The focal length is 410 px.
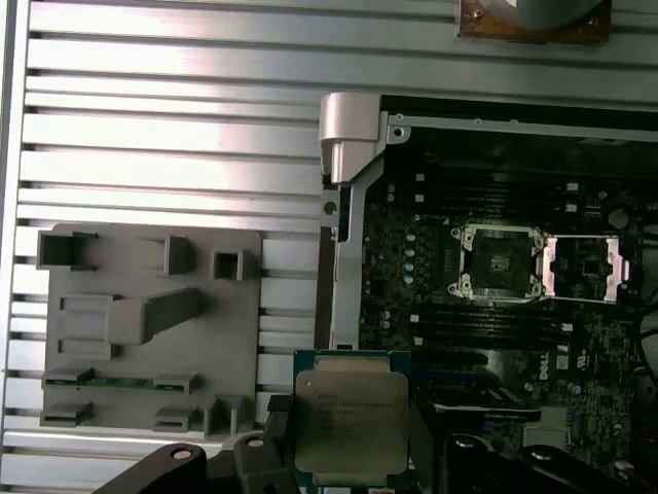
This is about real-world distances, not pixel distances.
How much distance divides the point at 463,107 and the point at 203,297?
30.2 centimetres

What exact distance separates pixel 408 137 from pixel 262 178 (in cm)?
20.8

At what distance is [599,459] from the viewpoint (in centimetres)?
40.4

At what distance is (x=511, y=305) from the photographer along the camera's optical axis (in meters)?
0.402

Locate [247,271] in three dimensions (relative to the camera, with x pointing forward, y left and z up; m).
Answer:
(0.402, 0.078, -0.020)

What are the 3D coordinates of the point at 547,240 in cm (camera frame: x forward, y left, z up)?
(39.5, -21.5, 1.1)

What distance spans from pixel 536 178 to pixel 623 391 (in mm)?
229

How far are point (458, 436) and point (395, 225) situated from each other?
298 millimetres

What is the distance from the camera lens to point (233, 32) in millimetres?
431

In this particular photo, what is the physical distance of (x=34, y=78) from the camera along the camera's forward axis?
0.430m

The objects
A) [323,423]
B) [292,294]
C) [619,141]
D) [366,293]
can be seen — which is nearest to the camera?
[323,423]

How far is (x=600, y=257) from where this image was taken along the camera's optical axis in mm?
384

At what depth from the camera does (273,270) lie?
428mm

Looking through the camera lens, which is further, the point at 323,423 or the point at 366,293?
the point at 366,293

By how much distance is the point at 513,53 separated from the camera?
0.430 m

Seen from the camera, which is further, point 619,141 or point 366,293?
point 366,293

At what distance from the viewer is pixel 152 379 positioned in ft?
1.364
